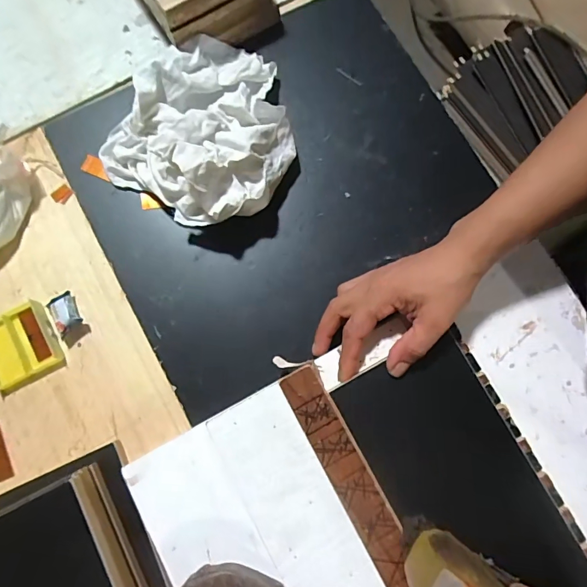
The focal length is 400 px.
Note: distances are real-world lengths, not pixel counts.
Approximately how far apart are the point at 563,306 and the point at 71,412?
467 mm

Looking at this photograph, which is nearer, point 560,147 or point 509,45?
point 560,147

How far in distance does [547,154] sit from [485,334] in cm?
15.8

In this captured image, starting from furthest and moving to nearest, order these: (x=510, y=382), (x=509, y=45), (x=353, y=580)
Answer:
(x=509, y=45), (x=510, y=382), (x=353, y=580)

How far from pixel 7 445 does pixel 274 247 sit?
30.3 centimetres

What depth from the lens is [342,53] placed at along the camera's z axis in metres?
0.432

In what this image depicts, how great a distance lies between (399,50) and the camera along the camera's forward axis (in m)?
0.430

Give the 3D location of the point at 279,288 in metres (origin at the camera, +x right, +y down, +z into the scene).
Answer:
(-0.014, -0.005, 0.389)

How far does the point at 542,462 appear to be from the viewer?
350 millimetres

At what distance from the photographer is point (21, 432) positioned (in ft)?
1.201

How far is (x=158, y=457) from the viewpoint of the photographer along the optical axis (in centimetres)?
34.4

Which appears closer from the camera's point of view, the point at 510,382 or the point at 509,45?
the point at 510,382

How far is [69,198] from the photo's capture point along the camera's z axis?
0.397 meters

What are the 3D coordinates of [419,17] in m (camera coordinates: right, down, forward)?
(0.386, -0.844, 1.228)

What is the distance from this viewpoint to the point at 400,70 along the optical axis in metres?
0.428

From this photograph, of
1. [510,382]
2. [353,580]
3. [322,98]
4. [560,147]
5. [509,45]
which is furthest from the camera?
[509,45]

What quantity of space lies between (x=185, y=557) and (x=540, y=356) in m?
0.354

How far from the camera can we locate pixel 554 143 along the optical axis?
292 millimetres

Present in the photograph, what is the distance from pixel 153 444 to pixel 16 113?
0.361 m

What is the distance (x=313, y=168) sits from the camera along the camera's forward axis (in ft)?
1.352

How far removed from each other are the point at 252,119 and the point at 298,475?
0.332 m

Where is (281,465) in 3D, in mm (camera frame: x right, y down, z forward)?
(-10, 143, 332)

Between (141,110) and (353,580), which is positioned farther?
(141,110)
